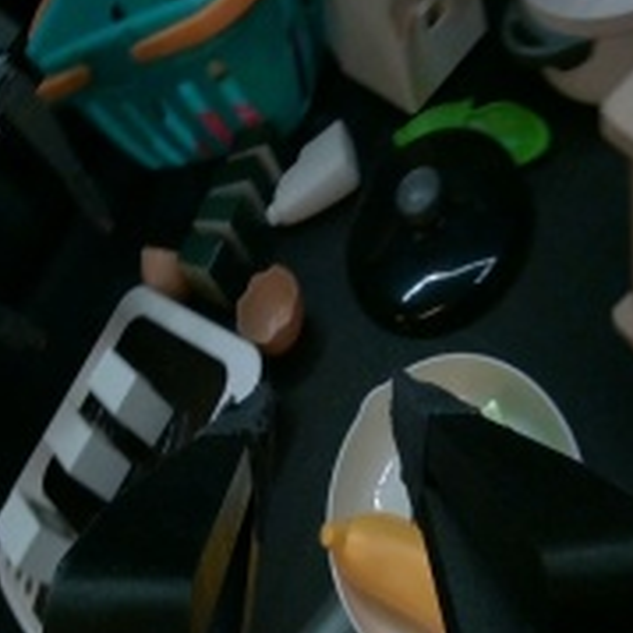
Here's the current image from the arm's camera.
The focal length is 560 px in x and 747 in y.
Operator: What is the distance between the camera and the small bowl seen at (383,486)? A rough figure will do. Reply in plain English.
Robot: Its depth is about 29 cm.
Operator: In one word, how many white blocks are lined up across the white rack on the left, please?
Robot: Three
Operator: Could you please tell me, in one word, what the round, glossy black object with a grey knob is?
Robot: Lid
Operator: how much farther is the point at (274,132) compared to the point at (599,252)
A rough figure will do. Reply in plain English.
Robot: 13 cm, approximately.
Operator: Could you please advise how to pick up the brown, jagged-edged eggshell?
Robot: Gently, with a light grip
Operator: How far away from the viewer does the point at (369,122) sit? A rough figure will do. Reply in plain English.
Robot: Depth: 45 cm.
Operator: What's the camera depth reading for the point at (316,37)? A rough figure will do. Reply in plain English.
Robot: Maybe 47 cm.
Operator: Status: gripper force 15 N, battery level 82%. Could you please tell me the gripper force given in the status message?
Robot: 15 N
